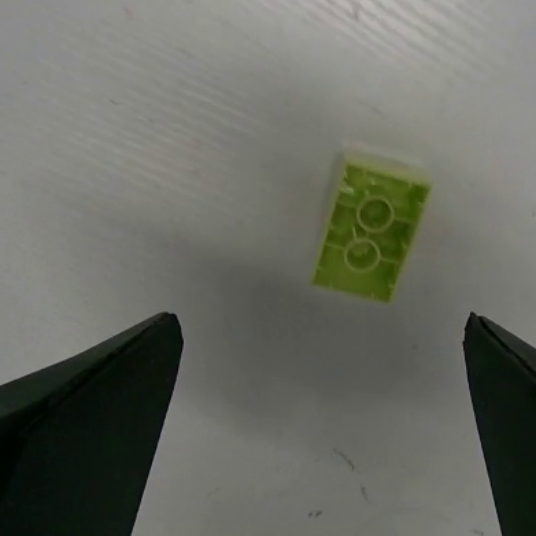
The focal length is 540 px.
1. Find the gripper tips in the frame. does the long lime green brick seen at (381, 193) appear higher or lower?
In the frame, the long lime green brick seen at (381, 193) appears higher than the gripper tips.
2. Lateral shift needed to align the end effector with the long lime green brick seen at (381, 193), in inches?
Around 0.8 in to the right.
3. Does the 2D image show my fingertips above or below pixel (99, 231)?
In the 2D image, the fingertips are below pixel (99, 231).
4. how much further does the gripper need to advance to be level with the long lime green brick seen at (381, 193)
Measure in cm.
Looks like 6.2 cm.
